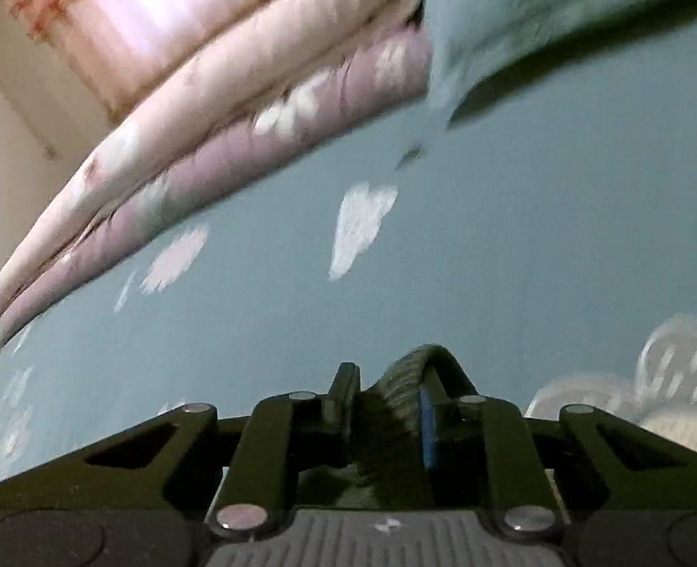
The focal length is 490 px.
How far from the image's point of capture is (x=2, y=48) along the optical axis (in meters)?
2.072

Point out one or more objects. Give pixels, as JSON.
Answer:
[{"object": "garment", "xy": [404, 376]}]

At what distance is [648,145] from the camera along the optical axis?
32.6 centimetres

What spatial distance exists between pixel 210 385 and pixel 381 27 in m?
0.539

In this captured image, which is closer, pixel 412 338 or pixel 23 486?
pixel 23 486

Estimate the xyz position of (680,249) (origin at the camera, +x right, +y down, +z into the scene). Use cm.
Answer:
(20.7, -2.0, 25.5)

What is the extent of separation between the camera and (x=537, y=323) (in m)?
0.293

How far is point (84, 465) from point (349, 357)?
31.3cm

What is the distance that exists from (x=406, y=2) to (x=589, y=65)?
0.297 m

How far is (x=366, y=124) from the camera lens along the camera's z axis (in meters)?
0.685

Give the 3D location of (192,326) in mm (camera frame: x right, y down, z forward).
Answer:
(-189, 52, 568)

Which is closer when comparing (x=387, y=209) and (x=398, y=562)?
(x=398, y=562)

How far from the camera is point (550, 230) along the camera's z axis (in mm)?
336

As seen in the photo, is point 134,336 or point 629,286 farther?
point 134,336

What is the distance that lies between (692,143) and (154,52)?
254.3 cm

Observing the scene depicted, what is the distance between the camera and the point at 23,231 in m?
2.121

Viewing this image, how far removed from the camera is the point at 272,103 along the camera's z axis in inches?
29.27

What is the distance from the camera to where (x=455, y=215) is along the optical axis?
0.415 meters
